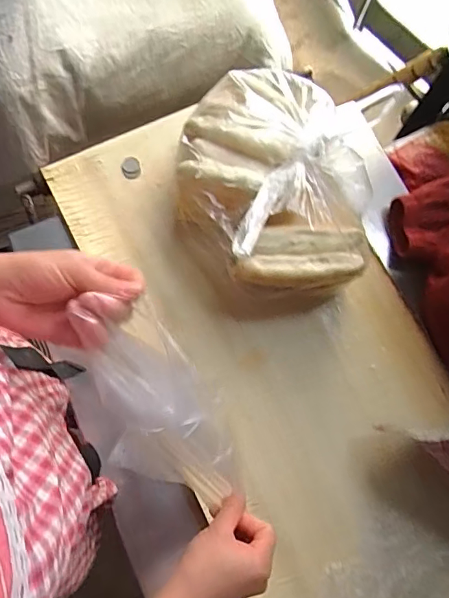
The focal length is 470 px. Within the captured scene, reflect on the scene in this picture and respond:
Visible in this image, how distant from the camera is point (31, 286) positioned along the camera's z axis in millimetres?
326

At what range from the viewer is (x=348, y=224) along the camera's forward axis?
1.962 ft

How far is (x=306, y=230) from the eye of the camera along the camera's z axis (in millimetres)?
592

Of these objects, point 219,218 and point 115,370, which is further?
point 219,218

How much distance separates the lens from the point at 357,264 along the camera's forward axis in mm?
584

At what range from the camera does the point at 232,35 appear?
793mm

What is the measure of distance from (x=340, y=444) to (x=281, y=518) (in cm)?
11.8

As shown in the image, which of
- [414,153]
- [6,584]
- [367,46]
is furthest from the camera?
[367,46]

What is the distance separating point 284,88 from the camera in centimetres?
62.7

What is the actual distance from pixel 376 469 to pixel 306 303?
230 millimetres

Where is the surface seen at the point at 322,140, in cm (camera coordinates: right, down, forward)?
(11.6, -18.9, 57.1)

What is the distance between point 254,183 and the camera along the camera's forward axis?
22.25 inches

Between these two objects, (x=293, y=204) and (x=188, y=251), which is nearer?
(x=293, y=204)

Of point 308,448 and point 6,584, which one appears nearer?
point 6,584

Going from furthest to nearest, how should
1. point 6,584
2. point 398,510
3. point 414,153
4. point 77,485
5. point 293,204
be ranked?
1. point 414,153
2. point 398,510
3. point 293,204
4. point 77,485
5. point 6,584

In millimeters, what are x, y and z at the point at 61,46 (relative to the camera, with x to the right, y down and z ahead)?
(-252, -391, 720)

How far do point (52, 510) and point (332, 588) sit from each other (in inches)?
18.10

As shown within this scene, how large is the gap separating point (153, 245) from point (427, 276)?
1.278 feet

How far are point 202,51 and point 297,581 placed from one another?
2.590 feet

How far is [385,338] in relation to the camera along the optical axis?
669 millimetres

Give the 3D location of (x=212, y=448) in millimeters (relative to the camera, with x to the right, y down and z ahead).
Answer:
(-10, 130, 405)

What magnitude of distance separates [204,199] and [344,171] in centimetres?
17.7

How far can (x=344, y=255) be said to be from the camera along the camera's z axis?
1.933ft
